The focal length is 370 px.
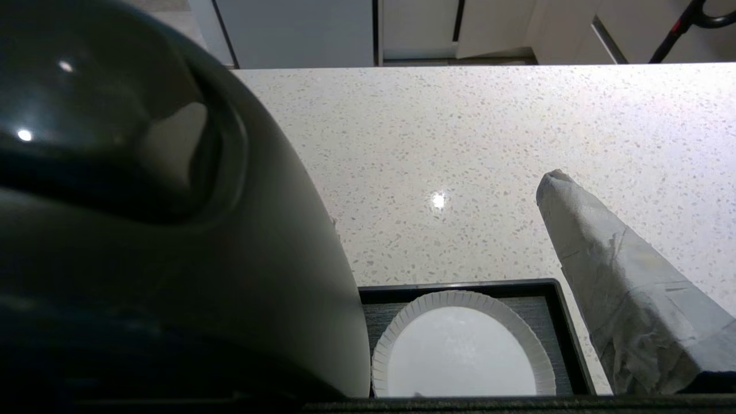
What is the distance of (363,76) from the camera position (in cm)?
38.2

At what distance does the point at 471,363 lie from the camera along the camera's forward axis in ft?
0.770

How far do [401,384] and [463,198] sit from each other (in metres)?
0.146

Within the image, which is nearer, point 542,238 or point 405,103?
point 542,238

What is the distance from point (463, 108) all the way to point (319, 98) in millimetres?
138

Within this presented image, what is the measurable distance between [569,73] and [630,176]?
151 millimetres

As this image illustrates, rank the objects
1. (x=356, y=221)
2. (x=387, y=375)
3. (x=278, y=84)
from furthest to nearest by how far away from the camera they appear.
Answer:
(x=278, y=84) → (x=356, y=221) → (x=387, y=375)

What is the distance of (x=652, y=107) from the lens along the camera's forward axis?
35.0 centimetres

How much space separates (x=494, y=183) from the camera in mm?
298

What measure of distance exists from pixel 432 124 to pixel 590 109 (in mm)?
155

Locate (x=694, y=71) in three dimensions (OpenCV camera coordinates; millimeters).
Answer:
(346, -147, 390)

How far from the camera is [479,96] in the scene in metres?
0.362

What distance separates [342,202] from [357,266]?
5.6 cm

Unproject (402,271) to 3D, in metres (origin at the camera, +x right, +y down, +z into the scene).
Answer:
(0.022, 0.043, 0.257)

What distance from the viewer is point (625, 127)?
332 mm

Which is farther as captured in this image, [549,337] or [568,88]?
[568,88]

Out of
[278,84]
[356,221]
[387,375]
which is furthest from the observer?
[278,84]

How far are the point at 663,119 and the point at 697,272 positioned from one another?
0.520 ft

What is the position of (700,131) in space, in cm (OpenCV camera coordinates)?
(29.4, -6.9, 32.6)

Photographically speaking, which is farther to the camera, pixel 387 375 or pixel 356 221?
pixel 356 221

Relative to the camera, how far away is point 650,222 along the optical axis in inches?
10.91

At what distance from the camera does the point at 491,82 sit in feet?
1.233

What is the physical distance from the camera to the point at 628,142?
32.0 cm
